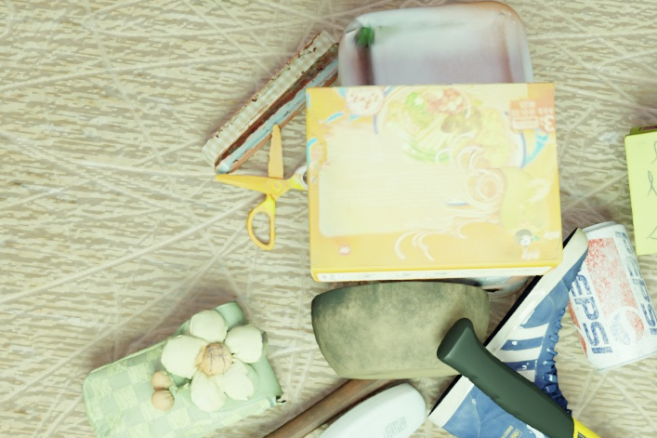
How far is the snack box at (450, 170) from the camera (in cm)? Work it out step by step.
Endpoints: (307, 182), (558, 182)
True size: about 20.2 cm
Size in the image = 558 - 307 = 251 px
Focal length: about 850 px
Depth = focal length * true size / size in the image = 850 * 20.2 / 251 = 68.4 cm
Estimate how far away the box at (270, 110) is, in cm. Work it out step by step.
Endpoints: (208, 163), (338, 43)
True size: about 18.0 cm
Size in the image = sqrt((338 - 208)^2 + (163 - 43)^2) = 177 px
Depth = focal length * true size / size in the image = 850 * 18.0 / 177 = 86.4 cm
